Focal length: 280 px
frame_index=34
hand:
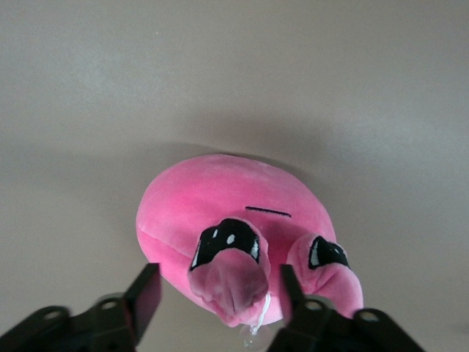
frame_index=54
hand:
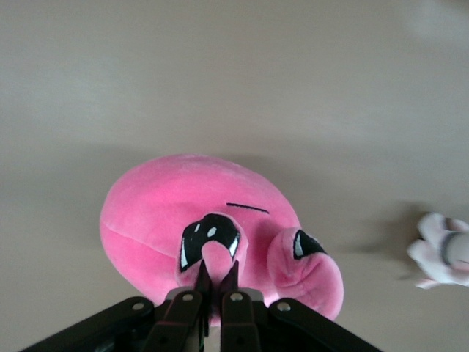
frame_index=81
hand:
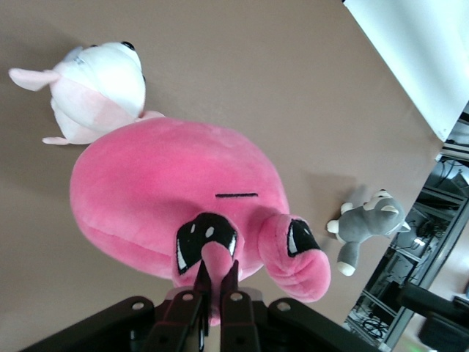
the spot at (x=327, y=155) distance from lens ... 75.5 cm.
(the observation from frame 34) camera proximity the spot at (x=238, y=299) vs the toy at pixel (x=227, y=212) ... The spot at (x=238, y=299).
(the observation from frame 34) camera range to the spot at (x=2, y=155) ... 29.4 cm.
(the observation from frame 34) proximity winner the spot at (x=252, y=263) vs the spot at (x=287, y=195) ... The spot at (x=252, y=263).
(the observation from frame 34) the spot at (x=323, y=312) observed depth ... 10.9 cm.
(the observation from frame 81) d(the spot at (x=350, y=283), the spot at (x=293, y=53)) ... 81.9 cm.
